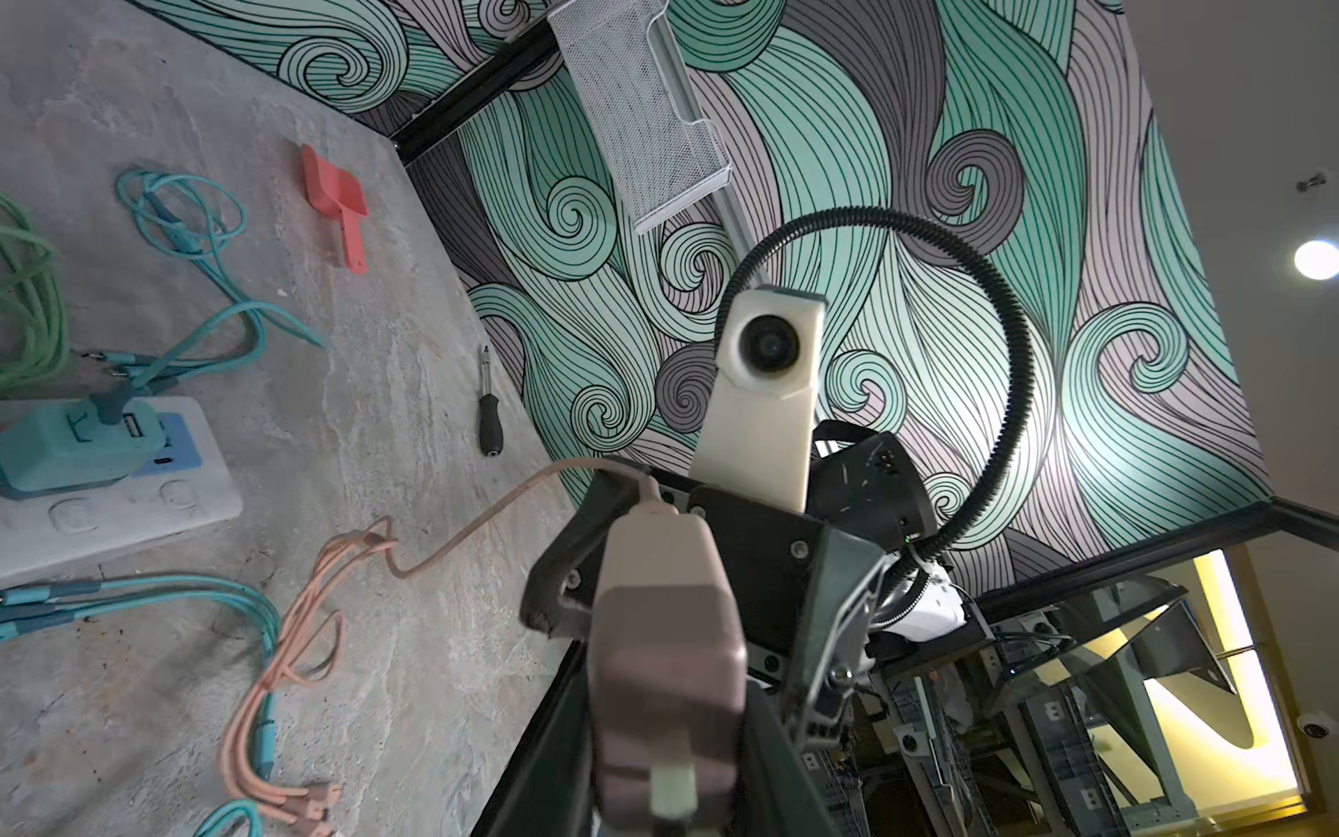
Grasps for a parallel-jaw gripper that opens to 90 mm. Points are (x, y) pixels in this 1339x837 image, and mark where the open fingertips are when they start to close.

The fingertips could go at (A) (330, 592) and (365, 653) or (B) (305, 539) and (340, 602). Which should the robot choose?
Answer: B

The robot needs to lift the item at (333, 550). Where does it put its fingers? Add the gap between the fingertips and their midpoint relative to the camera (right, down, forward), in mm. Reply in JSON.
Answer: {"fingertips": [[315, 534], [354, 585]], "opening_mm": 47, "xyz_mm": [-250, 93, 362]}

